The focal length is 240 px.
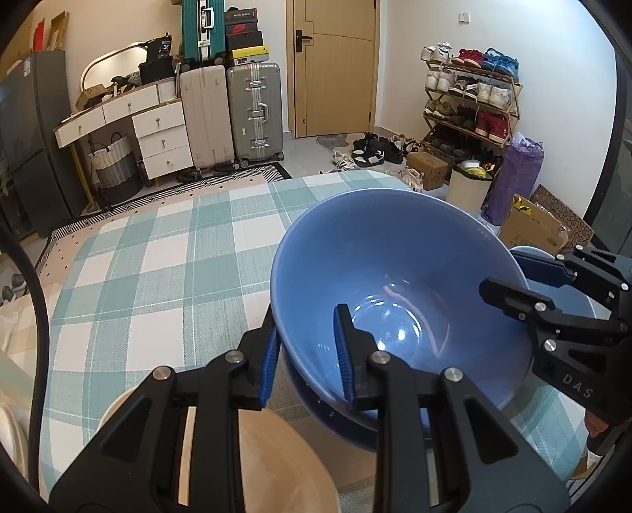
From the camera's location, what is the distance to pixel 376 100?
2.473m

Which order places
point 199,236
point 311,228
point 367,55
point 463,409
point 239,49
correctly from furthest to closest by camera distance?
point 367,55 > point 239,49 > point 199,236 > point 311,228 > point 463,409

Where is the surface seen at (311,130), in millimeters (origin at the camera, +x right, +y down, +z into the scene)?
(20, -1269, 2392)

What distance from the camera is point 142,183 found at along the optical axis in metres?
1.705

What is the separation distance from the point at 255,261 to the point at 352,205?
0.233 metres

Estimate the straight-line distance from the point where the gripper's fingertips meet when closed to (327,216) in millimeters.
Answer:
81

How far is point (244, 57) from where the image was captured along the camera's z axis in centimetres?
138.7

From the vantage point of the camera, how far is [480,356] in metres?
0.147

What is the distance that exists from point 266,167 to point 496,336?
6.366 ft

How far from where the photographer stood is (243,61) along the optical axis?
1.415 m

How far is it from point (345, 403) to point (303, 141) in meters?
2.676

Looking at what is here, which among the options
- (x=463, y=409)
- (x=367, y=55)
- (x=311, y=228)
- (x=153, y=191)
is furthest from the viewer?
(x=367, y=55)

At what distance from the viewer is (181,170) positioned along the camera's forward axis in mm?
1717

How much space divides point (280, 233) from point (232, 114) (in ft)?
5.237

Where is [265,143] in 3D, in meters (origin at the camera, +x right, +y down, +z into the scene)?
(-0.359, -0.860, 1.833)

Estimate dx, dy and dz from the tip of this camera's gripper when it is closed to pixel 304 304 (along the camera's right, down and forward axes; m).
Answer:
(-0.003, 0.004, 0.032)

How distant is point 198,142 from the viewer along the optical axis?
1.580m

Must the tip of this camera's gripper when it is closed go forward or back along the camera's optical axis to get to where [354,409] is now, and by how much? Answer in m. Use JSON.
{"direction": "back", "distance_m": 0.063}

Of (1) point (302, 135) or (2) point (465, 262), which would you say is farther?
(1) point (302, 135)

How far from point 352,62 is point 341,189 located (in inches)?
96.89

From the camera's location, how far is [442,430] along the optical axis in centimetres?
5.3

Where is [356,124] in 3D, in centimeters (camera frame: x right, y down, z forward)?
(54.6, -145.2, 256.3)

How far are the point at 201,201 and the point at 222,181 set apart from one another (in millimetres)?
1346

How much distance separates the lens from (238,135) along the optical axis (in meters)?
1.696

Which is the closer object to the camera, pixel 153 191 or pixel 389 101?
pixel 153 191

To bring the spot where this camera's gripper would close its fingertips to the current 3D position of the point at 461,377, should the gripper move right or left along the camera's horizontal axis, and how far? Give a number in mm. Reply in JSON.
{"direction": "right", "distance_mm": 54}

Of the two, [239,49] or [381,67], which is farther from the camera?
[381,67]
